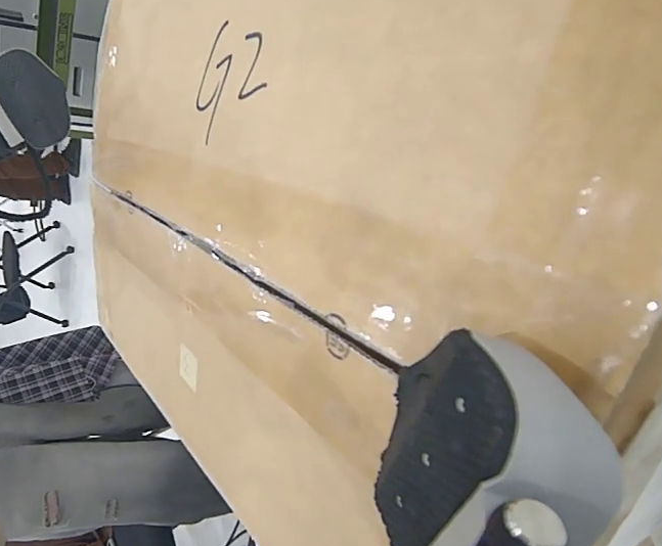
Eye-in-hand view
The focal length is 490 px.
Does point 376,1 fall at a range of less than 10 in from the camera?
Yes.
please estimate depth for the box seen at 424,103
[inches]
4.7
